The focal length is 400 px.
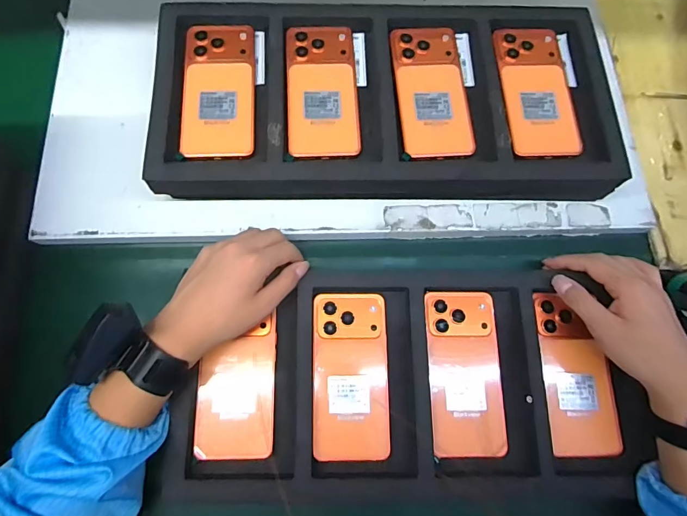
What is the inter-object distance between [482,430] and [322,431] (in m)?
0.159

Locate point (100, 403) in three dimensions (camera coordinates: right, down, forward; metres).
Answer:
(-0.207, 0.124, 0.337)

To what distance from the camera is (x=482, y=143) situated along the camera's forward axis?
1.407 feet

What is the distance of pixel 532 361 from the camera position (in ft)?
1.359

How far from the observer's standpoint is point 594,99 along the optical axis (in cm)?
44.9

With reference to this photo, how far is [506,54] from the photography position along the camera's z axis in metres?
0.466

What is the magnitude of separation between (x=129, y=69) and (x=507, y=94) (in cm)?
44.8

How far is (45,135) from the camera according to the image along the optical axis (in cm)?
46.0

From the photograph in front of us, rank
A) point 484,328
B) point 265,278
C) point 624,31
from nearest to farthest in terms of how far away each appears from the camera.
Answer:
point 265,278
point 484,328
point 624,31

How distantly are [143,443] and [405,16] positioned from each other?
1.683ft

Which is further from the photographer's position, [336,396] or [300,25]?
[300,25]

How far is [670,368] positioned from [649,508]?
13.2 centimetres

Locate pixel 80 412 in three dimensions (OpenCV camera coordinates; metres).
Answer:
(-0.222, 0.131, 0.334)

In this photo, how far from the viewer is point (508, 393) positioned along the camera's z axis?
0.413 m

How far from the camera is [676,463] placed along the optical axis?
1.207 feet

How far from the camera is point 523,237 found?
1.577 feet

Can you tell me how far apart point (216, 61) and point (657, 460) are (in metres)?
0.598

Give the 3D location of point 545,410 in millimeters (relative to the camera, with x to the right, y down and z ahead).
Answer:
(199, 150, 402)

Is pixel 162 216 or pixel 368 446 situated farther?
pixel 162 216

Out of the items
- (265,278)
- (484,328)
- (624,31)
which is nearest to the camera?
(265,278)

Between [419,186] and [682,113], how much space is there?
40.0 cm

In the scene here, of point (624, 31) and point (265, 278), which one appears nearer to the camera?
point (265, 278)

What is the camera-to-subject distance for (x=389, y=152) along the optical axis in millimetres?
411
